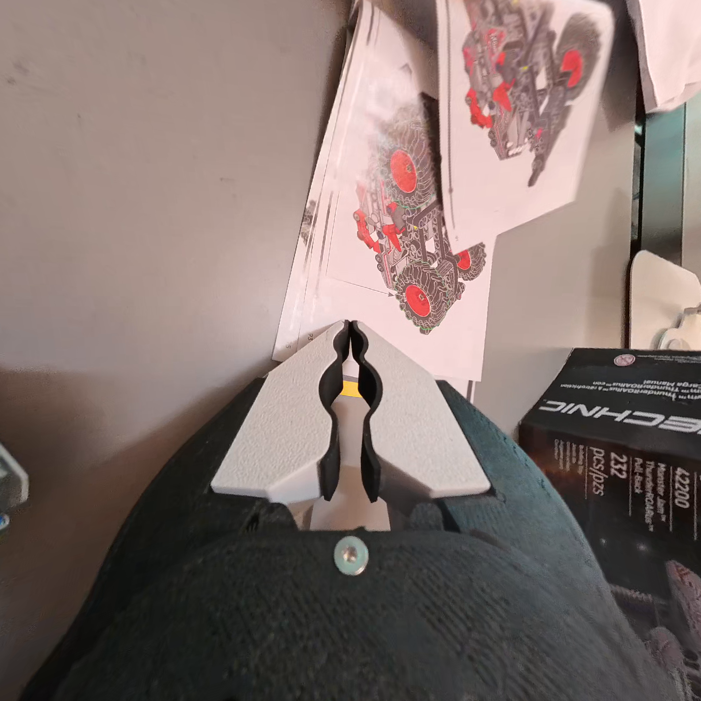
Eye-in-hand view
For this image, determine the depth of the table located at (152, 190). Round it.
=> approx. 12 centimetres
For this image, determine the depth of the manual located at (398, 235). Round it.
=> approx. 17 centimetres
For this image, determine the depth of the box located at (625, 455). Round it.
=> approx. 16 centimetres
For this image, determine the depth of the surface at (520, 357). Round it.
=> approx. 21 centimetres
For this image, determine the depth of the surface at (546, 197). Round it.
=> approx. 22 centimetres
